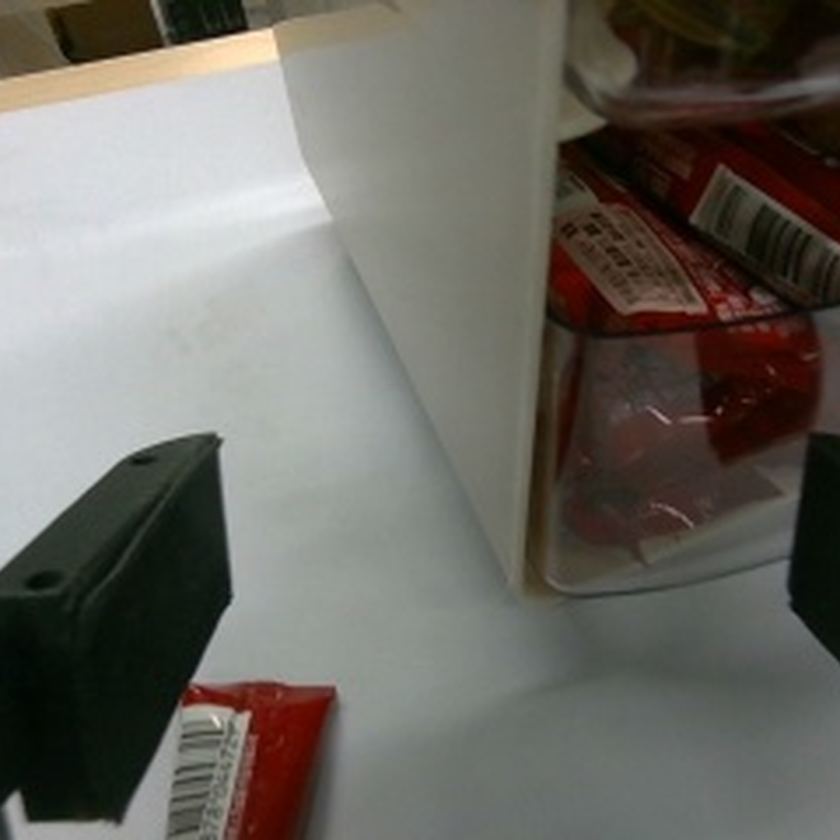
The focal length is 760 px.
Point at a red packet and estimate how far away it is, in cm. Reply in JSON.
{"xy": [250, 722], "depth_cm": 12.6}
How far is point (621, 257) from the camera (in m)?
0.10
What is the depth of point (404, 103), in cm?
8.8
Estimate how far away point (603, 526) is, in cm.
11.6
